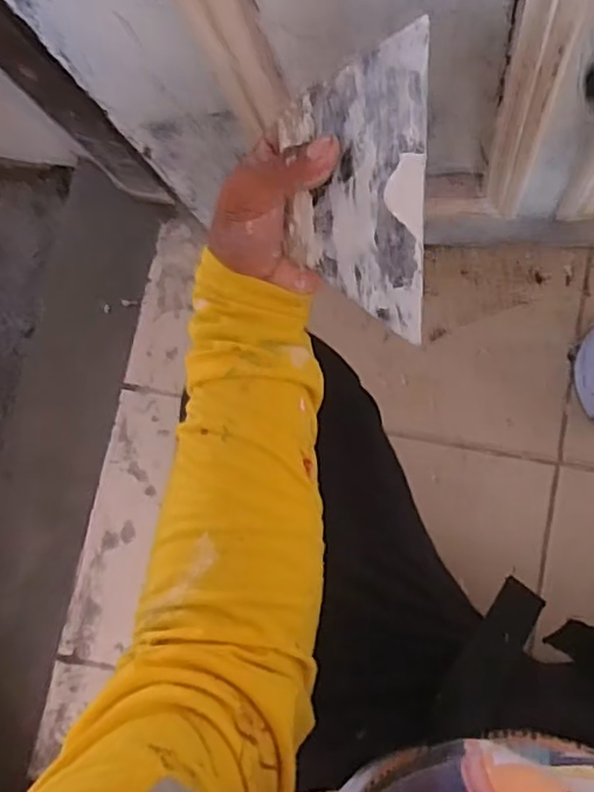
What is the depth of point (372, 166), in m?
0.330
